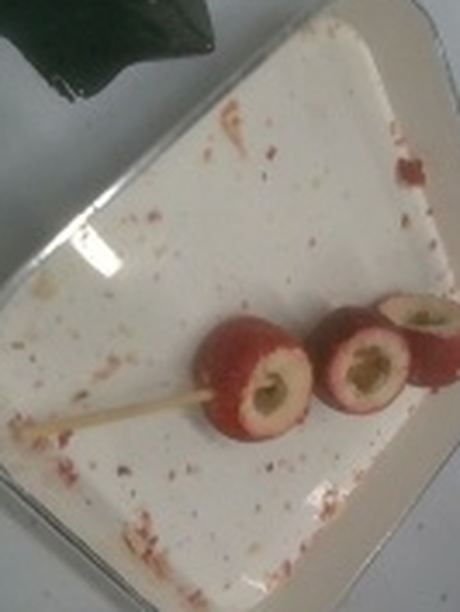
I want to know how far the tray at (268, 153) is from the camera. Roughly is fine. around 19 cm
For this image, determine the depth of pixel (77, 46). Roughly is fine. around 8 cm
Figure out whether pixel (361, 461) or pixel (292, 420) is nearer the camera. pixel (292, 420)
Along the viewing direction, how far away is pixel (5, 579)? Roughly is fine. around 17 cm
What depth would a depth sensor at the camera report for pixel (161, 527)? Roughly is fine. around 20 cm
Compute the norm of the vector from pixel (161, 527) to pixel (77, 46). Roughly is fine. around 14 cm
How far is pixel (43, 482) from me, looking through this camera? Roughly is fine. around 17 cm
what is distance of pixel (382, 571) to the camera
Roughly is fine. around 28 cm
